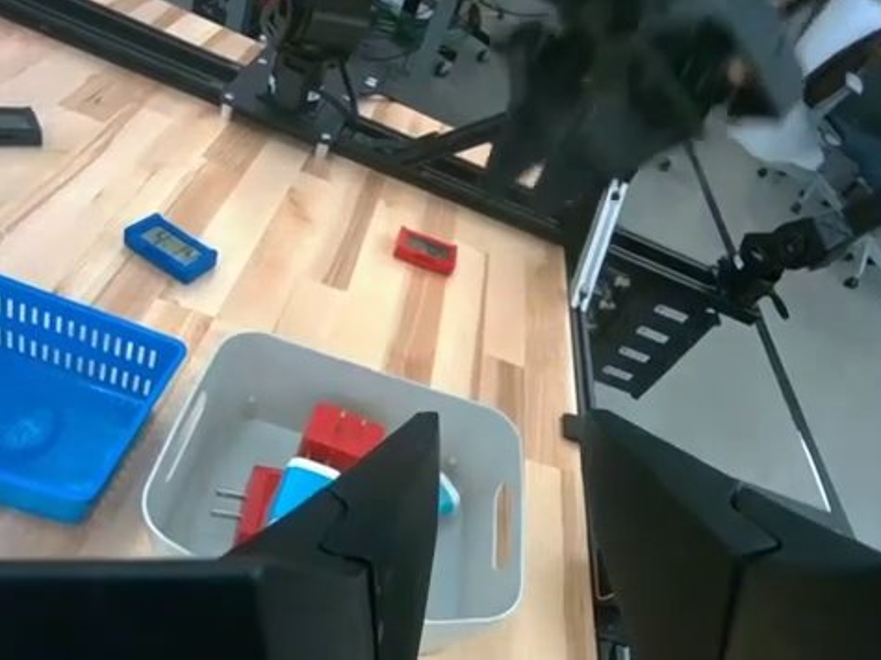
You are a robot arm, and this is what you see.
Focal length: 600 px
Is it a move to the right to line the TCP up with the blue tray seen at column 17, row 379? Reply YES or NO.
NO
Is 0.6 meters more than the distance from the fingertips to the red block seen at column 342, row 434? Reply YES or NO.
YES
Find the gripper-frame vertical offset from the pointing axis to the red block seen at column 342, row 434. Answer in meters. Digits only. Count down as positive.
0.128
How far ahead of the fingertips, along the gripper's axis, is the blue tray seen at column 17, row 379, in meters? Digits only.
0.236
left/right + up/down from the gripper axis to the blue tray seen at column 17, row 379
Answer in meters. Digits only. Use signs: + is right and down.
-0.286, 0.096
